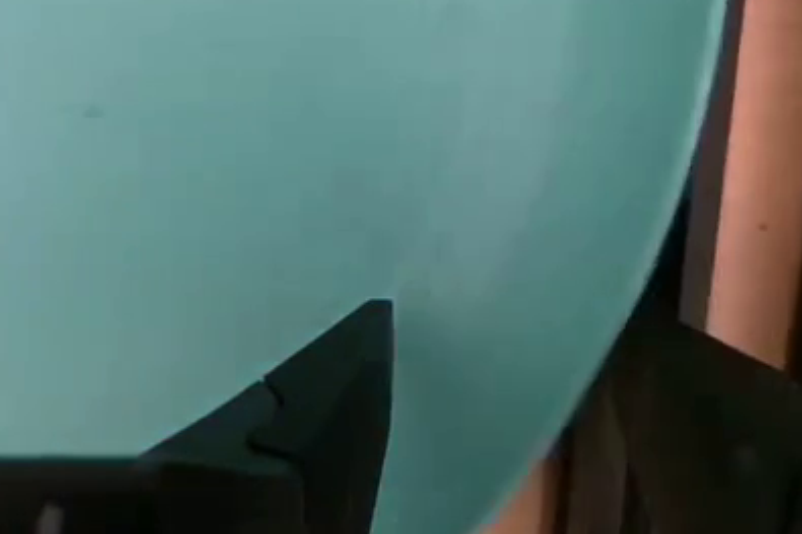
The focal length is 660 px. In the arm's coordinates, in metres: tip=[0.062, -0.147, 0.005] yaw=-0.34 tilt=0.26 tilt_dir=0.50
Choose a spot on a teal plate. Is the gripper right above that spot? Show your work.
Teal plate: pixel (220, 86)
Spot straight below the gripper: (496, 321)
Offset right in the picture ~ -0.043 m
Offset up in the picture ~ 0.039 m
Picture right, in the arm's axes = (cos(yaw), sin(yaw)) = (cos(-0.34), sin(-0.34)) = (0.943, -0.333)
Picture up, in the arm's axes = (-sin(yaw), cos(yaw)) = (0.333, 0.943)
Move = offset right * picture right + offset up * picture up = -0.043 * (0.943, -0.333) + 0.039 * (0.333, 0.943) = (-0.028, 0.051) m
Target = tip + move = (0.062, -0.147) + (-0.028, 0.051) = (0.034, -0.096) m
Length of the move = sqrt((-0.028)**2 + 0.051**2) = 0.058 m
Lined up (within 0.02 m)? 0.058 >= 0.02, so no
